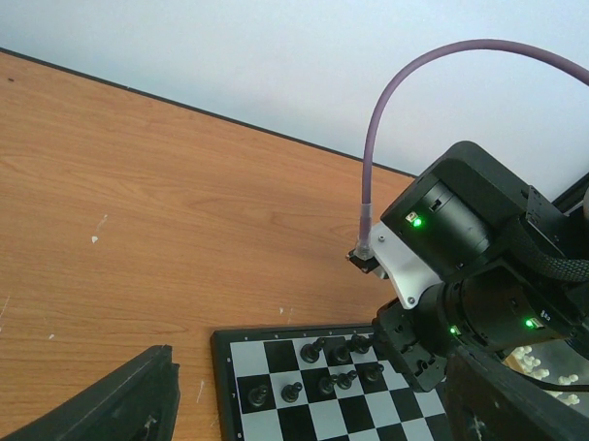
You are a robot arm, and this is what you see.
Looking through the wrist camera, the vertical separation between the gripper's forward line and the toppled pawn at x=326, y=382 is 0.211 metres down.
From the hand camera's perspective, the small black pawn at x=289, y=393 is offset from the gripper centerline by 0.198 metres down.
Aligning the claw with the board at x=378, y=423 in the gripper's frame takes 0.065 metres to the right and 0.245 metres down.
